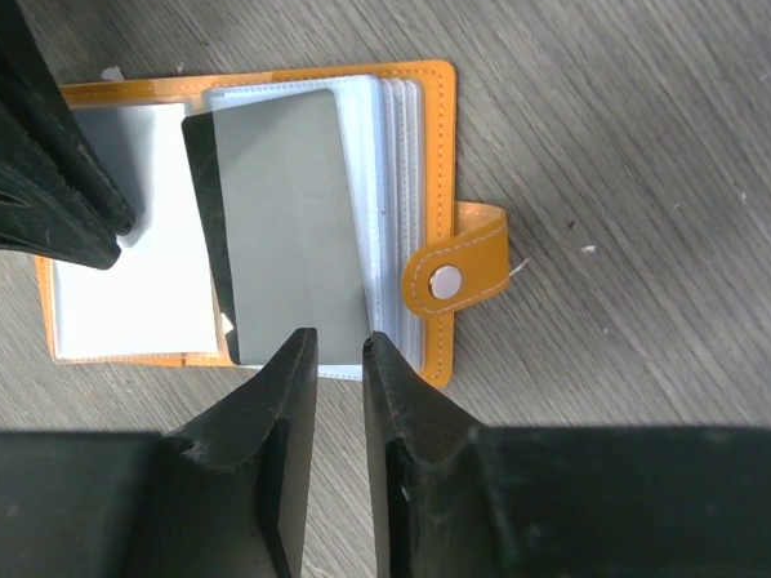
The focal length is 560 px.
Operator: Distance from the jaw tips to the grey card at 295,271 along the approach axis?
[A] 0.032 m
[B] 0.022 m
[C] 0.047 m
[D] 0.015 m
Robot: A
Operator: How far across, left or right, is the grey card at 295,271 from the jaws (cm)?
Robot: Left: 1.3 cm
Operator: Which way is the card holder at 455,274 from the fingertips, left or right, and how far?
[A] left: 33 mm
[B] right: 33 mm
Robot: B
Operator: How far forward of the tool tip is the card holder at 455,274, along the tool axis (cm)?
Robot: 1.6 cm
